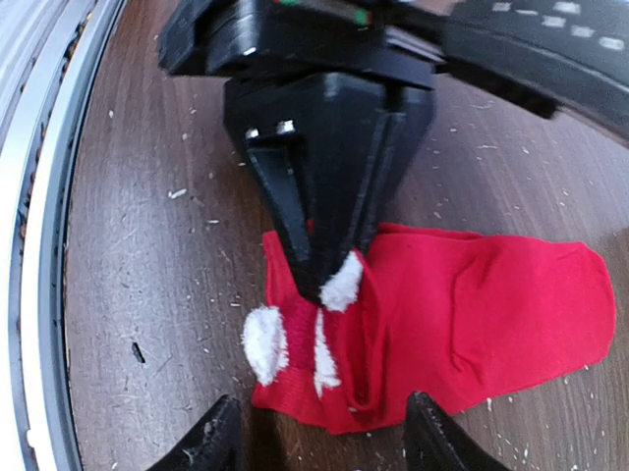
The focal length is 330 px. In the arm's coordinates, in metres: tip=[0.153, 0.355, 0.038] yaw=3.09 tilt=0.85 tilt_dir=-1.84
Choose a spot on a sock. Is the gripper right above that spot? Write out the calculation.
Sock: at (462, 318)
Spot straight below the gripper: (308, 404)
Gap right in the image ≈ 0.068 m
Gap up in the image ≈ 0.032 m
Image right, in the arm's axes = (cos(yaw), sin(yaw)) = (cos(3.09), sin(3.09)) = (-0.999, 0.052)
Image up, in the arm's axes = (-sin(yaw), cos(yaw)) = (-0.052, -0.999)
Move = gap right * image right + gap up * image up = 0.068 * (-0.999, 0.052) + 0.032 * (-0.052, -0.999) = (-0.070, -0.028) m
New position = tip + move = (0.153, 0.355) + (-0.070, -0.028) = (0.083, 0.327) m
Distance to move = sqrt((-0.070)^2 + (-0.028)^2) = 0.075 m
Lined up (within 0.02 m)? 0.075 >= 0.02, so no
